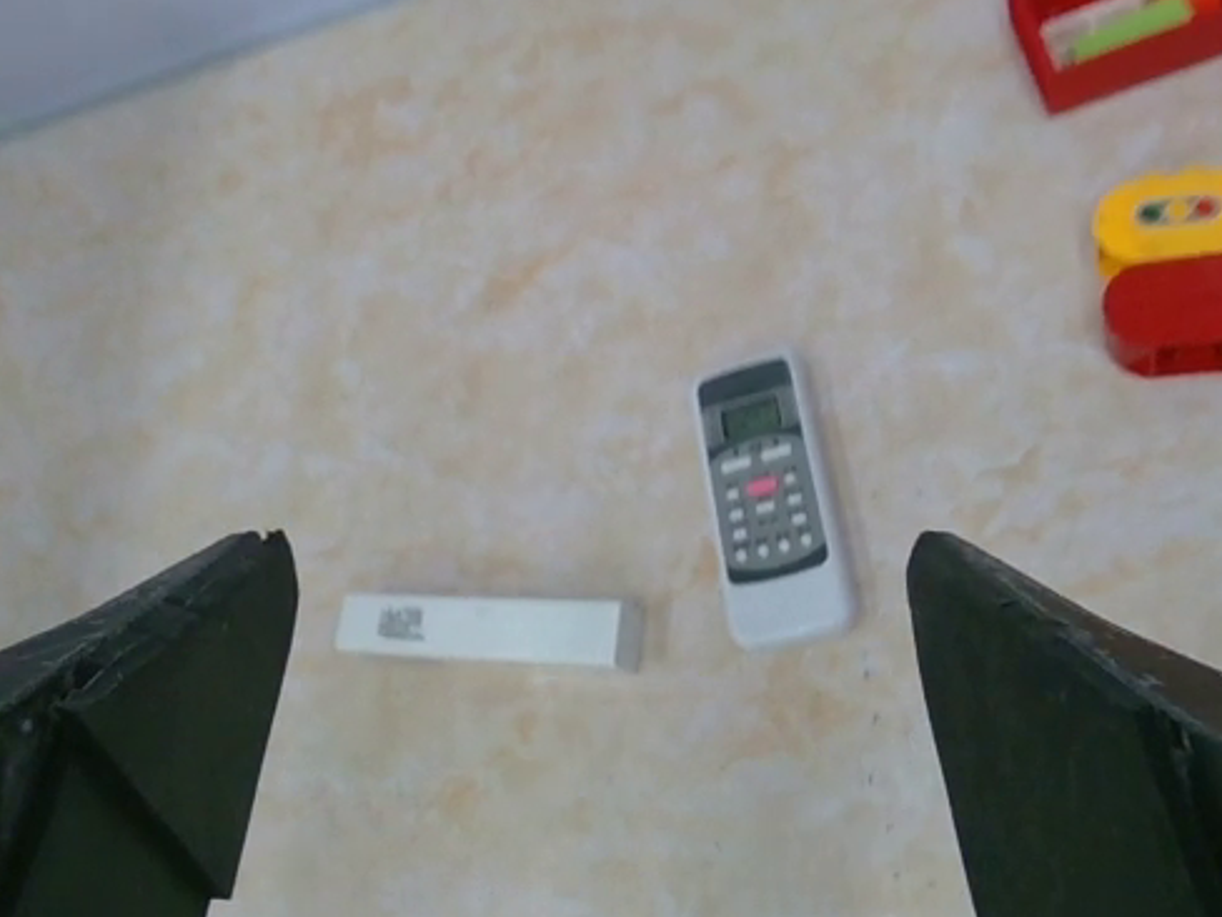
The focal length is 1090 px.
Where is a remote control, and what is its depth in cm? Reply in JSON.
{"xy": [770, 494], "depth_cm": 47.6}
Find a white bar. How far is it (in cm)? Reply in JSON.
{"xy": [409, 627], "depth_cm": 51.7}
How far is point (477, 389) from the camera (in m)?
0.587
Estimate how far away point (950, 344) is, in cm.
48.8
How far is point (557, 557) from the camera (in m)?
0.527
